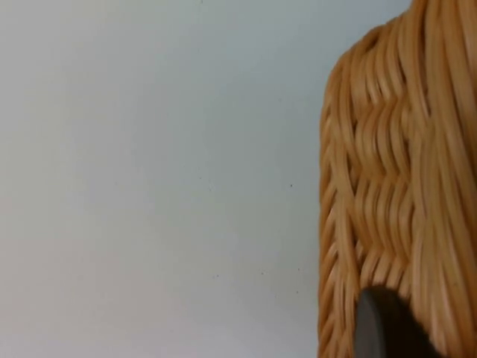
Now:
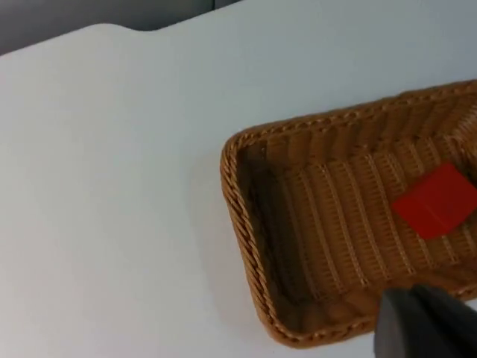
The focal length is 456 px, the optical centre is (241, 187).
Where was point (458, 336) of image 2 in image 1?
on the gripper
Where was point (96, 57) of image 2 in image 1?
out of view
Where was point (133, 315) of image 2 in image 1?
out of view
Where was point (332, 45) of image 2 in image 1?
out of view
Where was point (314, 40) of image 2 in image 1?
out of view
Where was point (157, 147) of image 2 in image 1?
[57, 34]
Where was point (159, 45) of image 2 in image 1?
out of view
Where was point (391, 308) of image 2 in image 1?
on the gripper
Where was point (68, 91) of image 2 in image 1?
out of view
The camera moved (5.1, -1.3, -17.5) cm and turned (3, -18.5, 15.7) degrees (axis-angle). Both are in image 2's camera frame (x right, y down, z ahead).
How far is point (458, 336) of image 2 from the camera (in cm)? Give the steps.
Match in image 1: it moves with the camera, so can't triangulate
Estimated depth ≈ 9.6 cm
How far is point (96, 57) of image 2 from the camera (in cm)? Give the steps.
Match in image 1: out of view, so can't triangulate
Estimated depth ≈ 48.8 cm
